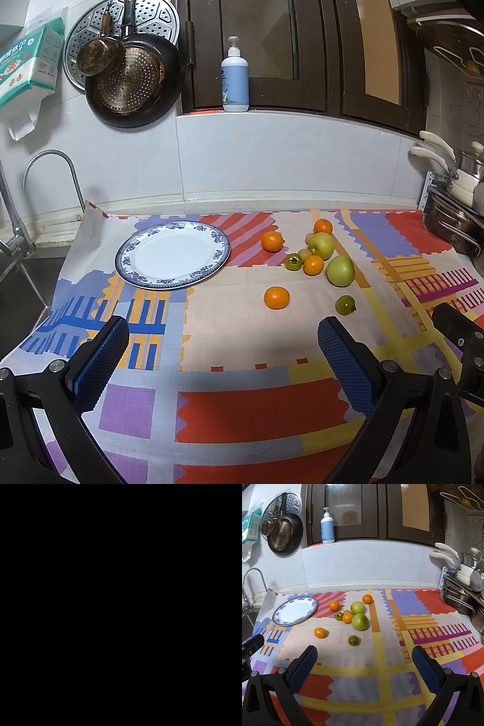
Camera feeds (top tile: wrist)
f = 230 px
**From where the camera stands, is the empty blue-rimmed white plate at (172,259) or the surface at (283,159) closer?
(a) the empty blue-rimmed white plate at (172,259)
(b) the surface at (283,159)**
a

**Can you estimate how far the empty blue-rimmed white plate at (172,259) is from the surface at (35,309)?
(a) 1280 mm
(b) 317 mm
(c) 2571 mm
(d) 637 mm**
b

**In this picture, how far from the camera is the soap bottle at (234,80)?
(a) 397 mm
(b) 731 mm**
a

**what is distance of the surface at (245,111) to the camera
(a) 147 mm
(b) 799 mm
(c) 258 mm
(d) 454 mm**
d

